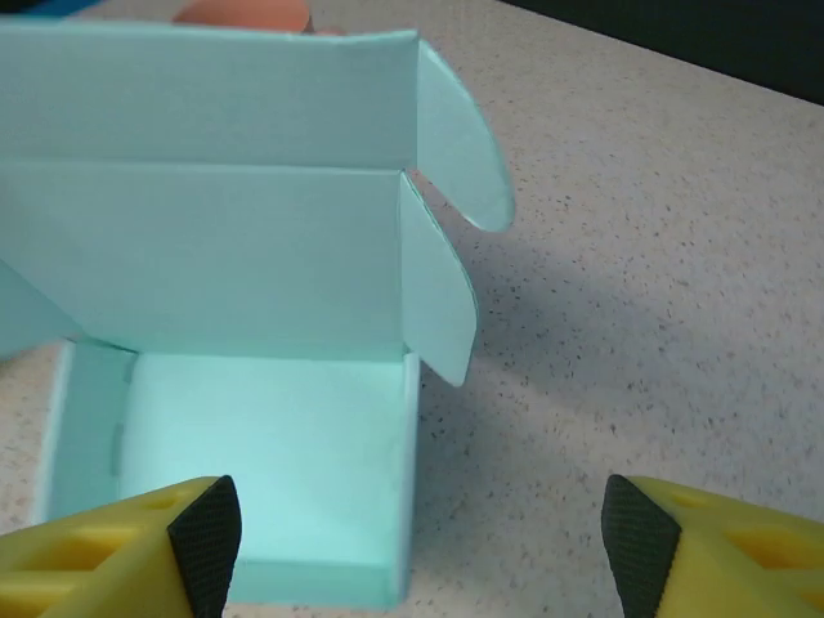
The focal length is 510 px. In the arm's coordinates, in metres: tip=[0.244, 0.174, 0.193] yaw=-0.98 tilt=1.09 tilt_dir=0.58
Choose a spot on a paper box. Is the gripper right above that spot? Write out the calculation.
Paper box: at (215, 222)
Where the gripper would land: (419, 608)
Error right in the picture ≈ -0.062 m
Error up in the picture ≈ 0.089 m
Picture right, in the arm's axes = (cos(yaw), sin(yaw)) = (cos(-0.98), sin(-0.98)) = (0.557, -0.830)
Picture up, in the arm's axes = (-sin(yaw), cos(yaw)) = (0.830, 0.557)
Move = error right * picture right + error up * picture up = -0.062 * (0.557, -0.830) + 0.089 * (0.830, 0.557) = (0.039, 0.101) m
Goal = tip + move = (0.244, 0.174) + (0.039, 0.101) = (0.283, 0.275) m
Distance to move = sqrt(0.039^2 + 0.101^2) = 0.108 m
Lined up (within 0.02 m)? 0.108 >= 0.02, so no
